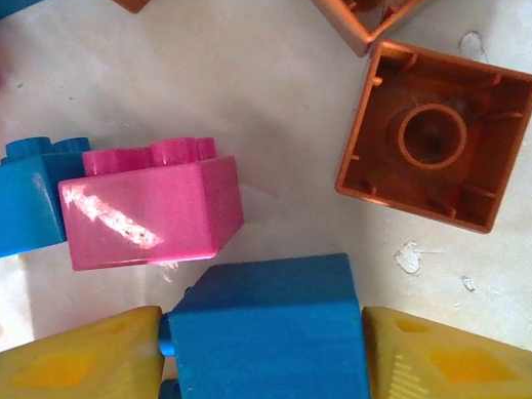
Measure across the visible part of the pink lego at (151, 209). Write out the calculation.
True size ~ 2.6 cm
Edge pixels: (143, 147), (159, 262)
Apparent size = sqrt((159 - 143)**2 + (262 - 147)**2) = 116 px
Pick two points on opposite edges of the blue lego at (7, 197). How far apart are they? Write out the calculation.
True size ~ 1.9 cm
Edge pixels: (0, 165), (21, 252)
Apparent size = sqrt((21 - 0)**2 + (252 - 165)**2) = 89 px
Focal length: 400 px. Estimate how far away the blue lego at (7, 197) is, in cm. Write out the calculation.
Depth = focal length * true size / apparent size = 400 * 1.9 / 89 = 8.5 cm
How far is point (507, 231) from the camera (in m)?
0.100
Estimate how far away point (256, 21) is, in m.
0.105
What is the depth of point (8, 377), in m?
0.061
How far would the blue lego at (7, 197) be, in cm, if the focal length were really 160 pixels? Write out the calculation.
Depth = focal length * true size / apparent size = 160 * 1.9 / 89 = 3.4 cm
